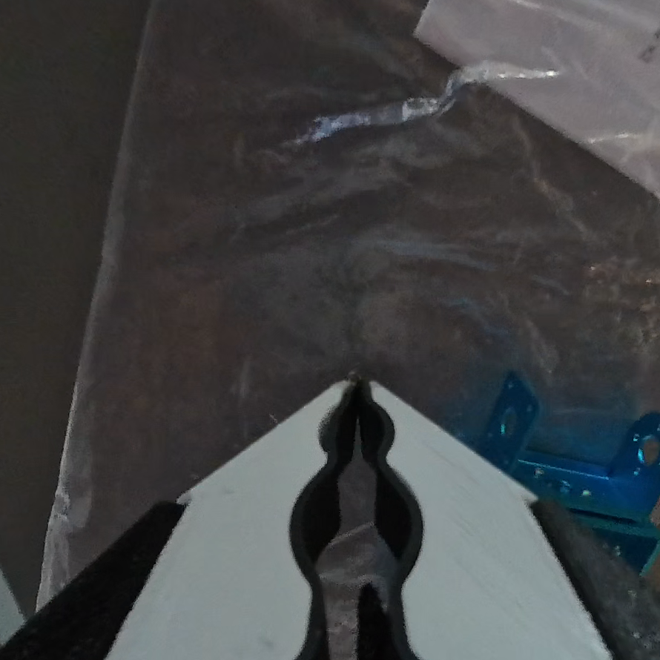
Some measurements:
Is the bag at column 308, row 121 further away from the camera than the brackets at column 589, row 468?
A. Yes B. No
B
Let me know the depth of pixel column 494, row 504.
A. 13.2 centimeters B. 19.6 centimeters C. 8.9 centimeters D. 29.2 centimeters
C
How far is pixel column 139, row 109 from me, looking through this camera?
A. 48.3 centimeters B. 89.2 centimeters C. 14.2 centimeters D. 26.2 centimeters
C
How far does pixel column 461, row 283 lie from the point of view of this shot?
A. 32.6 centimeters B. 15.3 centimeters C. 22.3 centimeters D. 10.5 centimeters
B
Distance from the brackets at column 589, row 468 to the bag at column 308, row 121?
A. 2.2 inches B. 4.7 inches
B
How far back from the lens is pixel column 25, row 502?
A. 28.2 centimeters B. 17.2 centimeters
B
